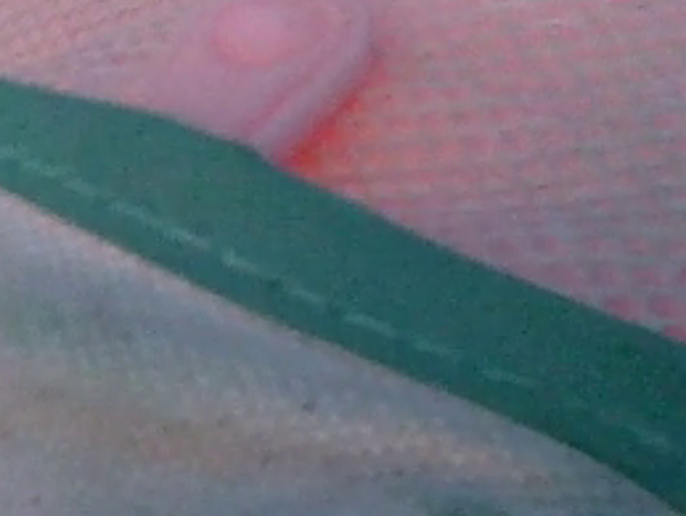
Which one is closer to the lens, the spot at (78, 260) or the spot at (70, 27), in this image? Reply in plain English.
Between the spot at (78, 260) and the spot at (70, 27), the one that comes first in depth is the spot at (78, 260).
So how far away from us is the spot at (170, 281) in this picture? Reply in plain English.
The spot at (170, 281) lies at roughly 7.1 centimetres from the camera.
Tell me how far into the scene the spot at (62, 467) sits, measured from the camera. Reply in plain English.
From the lens, the spot at (62, 467) is about 6.5 centimetres away.
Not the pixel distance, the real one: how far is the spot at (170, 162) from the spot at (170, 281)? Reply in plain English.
Between the spot at (170, 162) and the spot at (170, 281), the distance is 1.1 centimetres.
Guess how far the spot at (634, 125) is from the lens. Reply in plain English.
In camera coordinates, the spot at (634, 125) has a depth of 8.0 centimetres.
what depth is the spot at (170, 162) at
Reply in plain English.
The range from the camera to the spot at (170, 162) is 7.7 centimetres.
